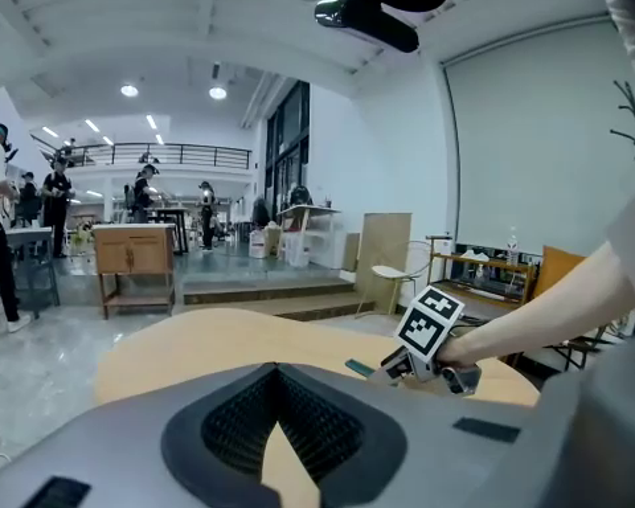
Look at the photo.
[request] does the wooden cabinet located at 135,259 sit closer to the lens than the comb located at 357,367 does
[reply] no
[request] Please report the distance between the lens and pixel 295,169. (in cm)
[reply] 457.2 cm
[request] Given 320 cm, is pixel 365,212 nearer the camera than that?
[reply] yes
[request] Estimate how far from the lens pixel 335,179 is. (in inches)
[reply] 113.1 in
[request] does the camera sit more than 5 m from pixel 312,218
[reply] no
